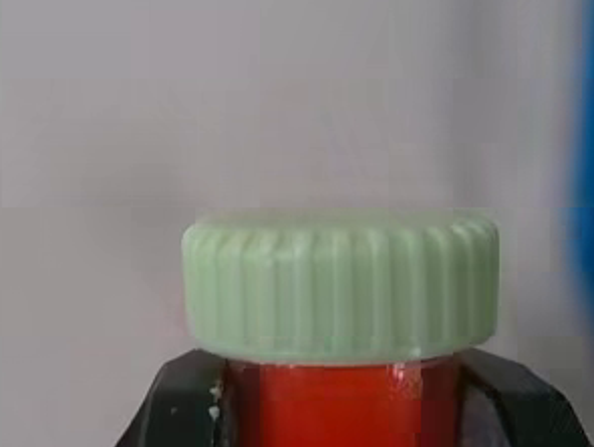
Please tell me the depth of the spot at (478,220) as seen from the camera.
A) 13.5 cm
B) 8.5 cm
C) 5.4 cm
B
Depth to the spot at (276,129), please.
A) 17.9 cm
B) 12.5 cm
B
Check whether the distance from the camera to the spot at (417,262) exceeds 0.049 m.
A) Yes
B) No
A
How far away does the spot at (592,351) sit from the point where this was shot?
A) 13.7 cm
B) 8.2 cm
A
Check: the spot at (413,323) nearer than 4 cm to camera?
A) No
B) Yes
A
